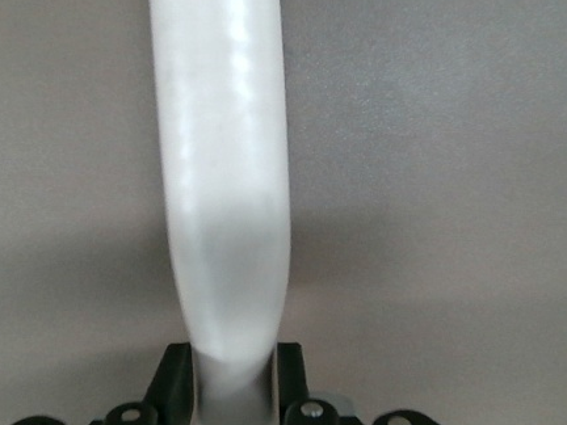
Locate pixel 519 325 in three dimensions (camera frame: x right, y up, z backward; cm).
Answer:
(8.9, -4.3, -19.7)

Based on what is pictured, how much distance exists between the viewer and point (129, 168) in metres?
0.194

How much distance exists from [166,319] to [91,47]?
11.0 cm

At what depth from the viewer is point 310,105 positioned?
190 millimetres

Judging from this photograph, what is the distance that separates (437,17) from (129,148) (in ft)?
0.414

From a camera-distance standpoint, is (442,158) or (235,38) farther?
(442,158)

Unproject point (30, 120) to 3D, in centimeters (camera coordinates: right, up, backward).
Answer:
(-9.9, 3.6, -19.4)

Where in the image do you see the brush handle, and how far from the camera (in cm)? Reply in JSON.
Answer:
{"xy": [218, 133], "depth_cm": 13.6}

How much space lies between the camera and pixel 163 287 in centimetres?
19.9

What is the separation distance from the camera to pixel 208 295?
0.144 metres

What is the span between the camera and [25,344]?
0.203 metres

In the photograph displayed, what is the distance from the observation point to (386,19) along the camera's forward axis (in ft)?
0.609

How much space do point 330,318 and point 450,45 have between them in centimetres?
11.2

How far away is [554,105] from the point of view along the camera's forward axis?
0.187 meters

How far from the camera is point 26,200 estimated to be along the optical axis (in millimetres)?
197

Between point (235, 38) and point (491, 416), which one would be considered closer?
point (235, 38)

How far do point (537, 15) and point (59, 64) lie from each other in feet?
0.592

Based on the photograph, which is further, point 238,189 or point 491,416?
point 491,416
